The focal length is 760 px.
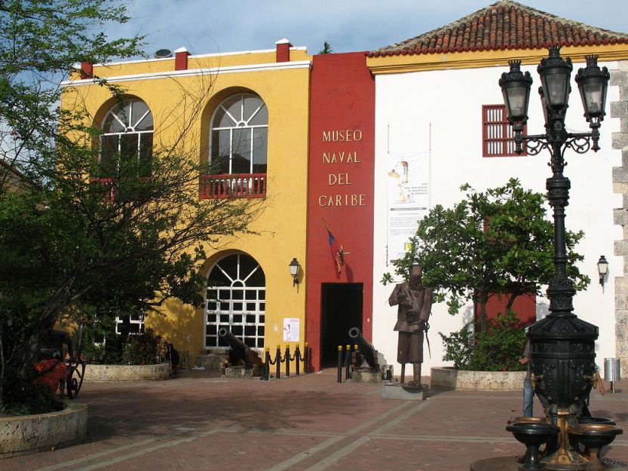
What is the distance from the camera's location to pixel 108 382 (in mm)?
17288

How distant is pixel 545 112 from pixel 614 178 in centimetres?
1184

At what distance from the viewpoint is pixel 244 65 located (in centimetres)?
2161

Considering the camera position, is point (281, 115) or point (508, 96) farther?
point (281, 115)

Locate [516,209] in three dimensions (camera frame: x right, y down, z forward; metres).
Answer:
(4.09, -0.52, 15.50)

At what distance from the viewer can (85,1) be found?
9182mm

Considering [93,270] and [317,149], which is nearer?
[93,270]

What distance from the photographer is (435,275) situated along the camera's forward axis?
15551 millimetres

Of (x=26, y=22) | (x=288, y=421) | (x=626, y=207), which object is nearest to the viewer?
(x=26, y=22)

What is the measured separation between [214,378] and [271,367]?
2.53 meters

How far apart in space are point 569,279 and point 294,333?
1317cm

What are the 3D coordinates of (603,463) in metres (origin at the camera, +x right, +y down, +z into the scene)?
(2.68, 2.12, 7.10)

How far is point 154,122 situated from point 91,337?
6970 mm

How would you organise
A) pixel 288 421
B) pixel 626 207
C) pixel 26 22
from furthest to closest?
pixel 626 207 → pixel 288 421 → pixel 26 22

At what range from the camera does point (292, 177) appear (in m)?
21.0

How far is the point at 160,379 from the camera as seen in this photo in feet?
58.6

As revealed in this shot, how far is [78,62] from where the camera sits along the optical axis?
9383 mm

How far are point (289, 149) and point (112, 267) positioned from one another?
12438 mm

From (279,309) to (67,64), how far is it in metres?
12.3

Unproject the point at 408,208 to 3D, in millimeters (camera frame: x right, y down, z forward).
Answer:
(2506, -717, 20146)

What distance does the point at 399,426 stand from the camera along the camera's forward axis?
10.2m

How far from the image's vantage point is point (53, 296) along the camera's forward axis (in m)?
8.90

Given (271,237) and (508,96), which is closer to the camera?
(508,96)
